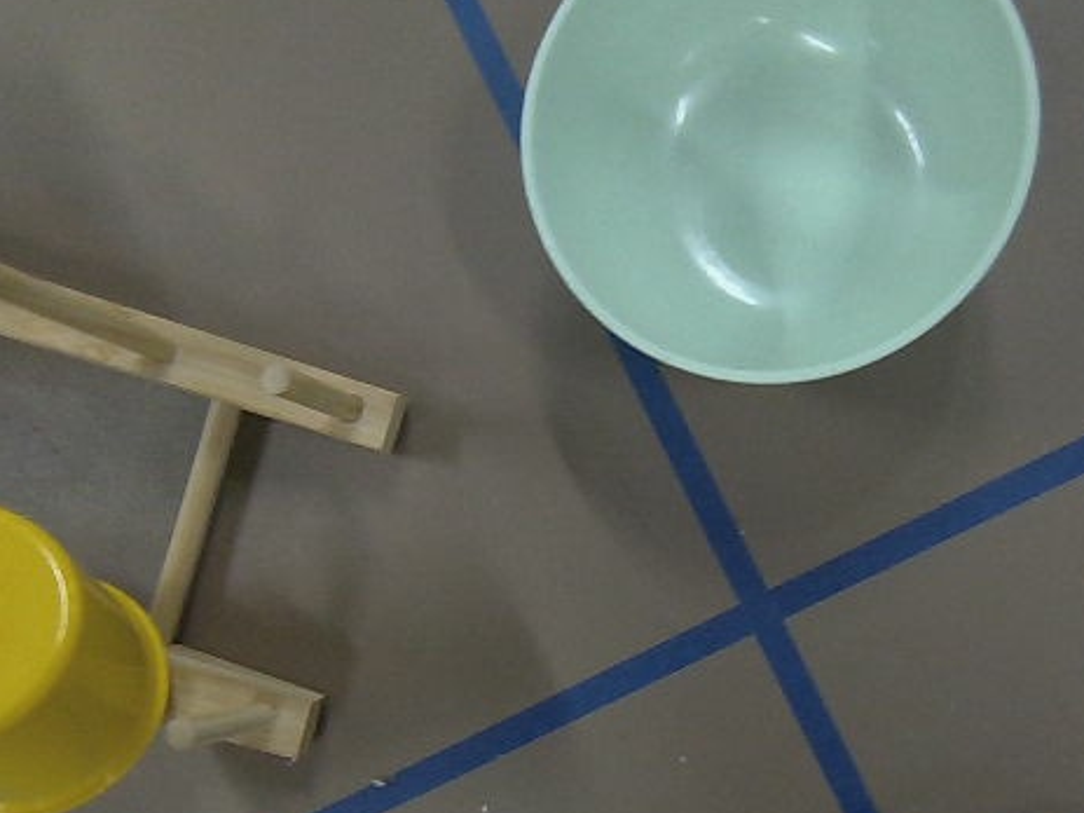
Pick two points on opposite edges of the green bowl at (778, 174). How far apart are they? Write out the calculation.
Actual span ≈ 13.0 cm
Edge pixels: (525, 185), (1028, 185)
Span in the image = 1028 - 525 = 503 px
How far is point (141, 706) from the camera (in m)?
0.318
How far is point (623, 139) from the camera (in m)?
0.317
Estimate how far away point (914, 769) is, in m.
0.326
